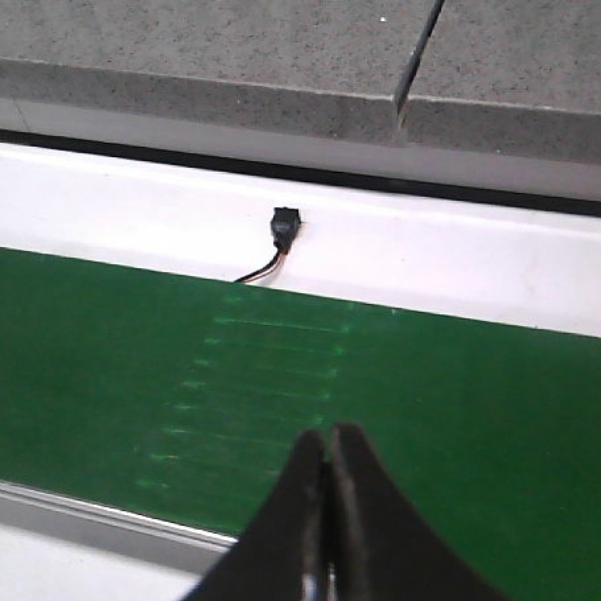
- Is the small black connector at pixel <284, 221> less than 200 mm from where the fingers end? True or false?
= False
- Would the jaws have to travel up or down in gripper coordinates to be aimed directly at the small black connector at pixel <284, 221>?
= Down
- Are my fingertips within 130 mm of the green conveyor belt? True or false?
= False
